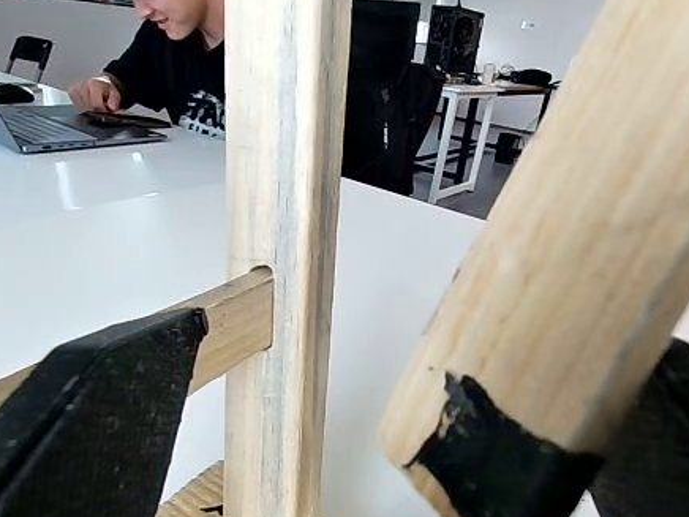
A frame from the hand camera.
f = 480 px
The distance between the lens and the surface at column 264, row 467 is 174 mm.
The image puts the surface at column 312, row 266 at a depth of 155 mm.
The surface at column 602, row 103 sits 65 mm from the camera.
The depth of the surface at column 94, row 402 is 62 mm.
From the viewpoint of this photo, the surface at column 264, row 38 is 144 mm away.
The image puts the surface at column 308, row 307 at a depth of 158 mm.
